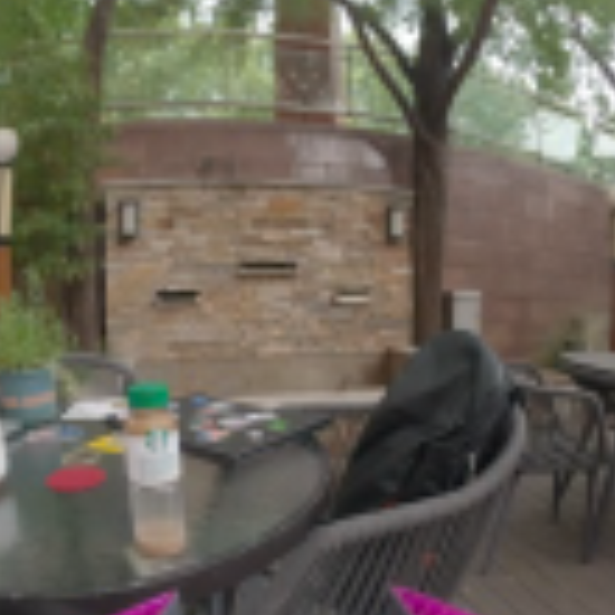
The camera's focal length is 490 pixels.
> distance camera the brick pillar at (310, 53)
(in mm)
4105 mm, roughly.
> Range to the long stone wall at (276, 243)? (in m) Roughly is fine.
3.91 m, roughly.
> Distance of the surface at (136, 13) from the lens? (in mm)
The depth is 3542 mm.
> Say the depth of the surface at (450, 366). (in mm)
I'd say 826 mm.
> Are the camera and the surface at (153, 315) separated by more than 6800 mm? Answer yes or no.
no
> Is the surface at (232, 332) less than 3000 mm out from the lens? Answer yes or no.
no
